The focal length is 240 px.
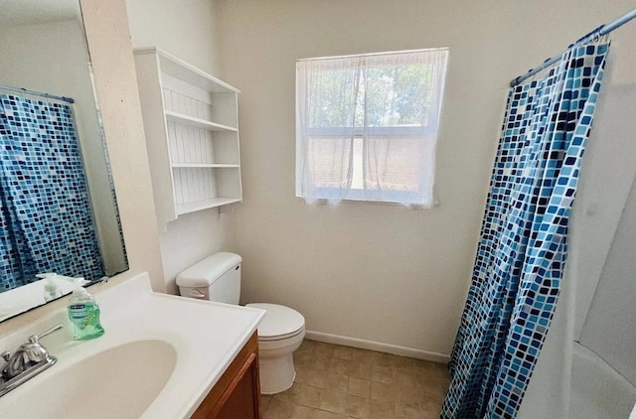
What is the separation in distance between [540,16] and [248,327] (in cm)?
204

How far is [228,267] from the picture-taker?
61.1 inches

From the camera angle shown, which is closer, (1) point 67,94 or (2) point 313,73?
(1) point 67,94

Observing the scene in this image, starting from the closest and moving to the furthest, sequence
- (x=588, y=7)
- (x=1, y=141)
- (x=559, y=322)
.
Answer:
(x=1, y=141), (x=559, y=322), (x=588, y=7)

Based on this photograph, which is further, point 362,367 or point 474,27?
point 362,367

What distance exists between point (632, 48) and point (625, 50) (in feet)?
0.08

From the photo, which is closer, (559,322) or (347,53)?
(559,322)

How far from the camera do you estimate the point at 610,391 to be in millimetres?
1225

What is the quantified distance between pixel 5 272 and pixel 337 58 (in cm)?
170

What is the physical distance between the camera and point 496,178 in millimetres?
1398

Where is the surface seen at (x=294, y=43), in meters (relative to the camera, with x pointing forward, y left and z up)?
(1.60, 0.15, 1.09)

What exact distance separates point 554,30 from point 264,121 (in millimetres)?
1707

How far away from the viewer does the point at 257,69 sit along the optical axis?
1684 mm

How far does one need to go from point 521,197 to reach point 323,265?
1.26 metres

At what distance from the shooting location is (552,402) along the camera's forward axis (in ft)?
3.16

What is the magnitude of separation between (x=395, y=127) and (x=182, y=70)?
1.22 metres

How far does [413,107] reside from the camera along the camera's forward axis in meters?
1.47

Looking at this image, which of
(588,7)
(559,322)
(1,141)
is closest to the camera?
(1,141)

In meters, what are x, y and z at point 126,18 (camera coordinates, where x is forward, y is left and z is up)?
(0.96, 0.75, 0.75)

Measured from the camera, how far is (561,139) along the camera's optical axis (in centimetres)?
89

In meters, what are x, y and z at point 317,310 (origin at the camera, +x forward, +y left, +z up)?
(1.96, 0.00, -0.81)

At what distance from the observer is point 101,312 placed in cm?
85

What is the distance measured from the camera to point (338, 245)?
1.81 m
